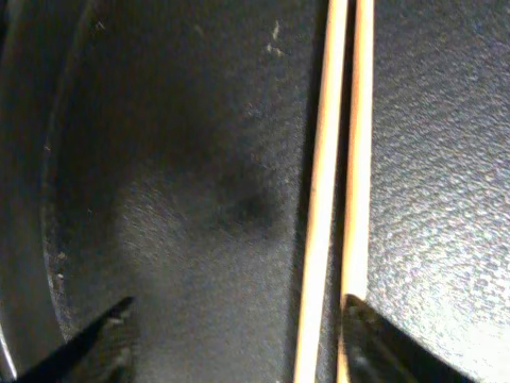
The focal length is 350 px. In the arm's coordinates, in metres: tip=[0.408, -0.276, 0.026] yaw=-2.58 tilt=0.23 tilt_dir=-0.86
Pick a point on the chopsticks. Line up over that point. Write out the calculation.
Chopsticks: pixel (327, 160)
Spot straight below the gripper: (243, 269)
Gap right in the picture ≈ 0.026 m
Gap up in the picture ≈ 0.040 m
Picture right, in the arm's axes = (cos(yaw), sin(yaw)) = (cos(-2.58), sin(-2.58)) = (-0.846, -0.533)
Picture up, in the arm's axes = (-sin(yaw), cos(yaw)) = (0.533, -0.846)
Move = gap right × picture right + gap up × picture up = 0.026 × (-0.846, -0.533) + 0.040 × (0.533, -0.846) = (-0.001, -0.048) m
Target = tip + move = (0.408, -0.276) + (-0.001, -0.048) = (0.407, -0.324) m
Distance to move = √((-0.001)² + (-0.048)²) = 0.048 m
Lined up already (within 0.02 m)? 0.048 ≥ 0.02, so no
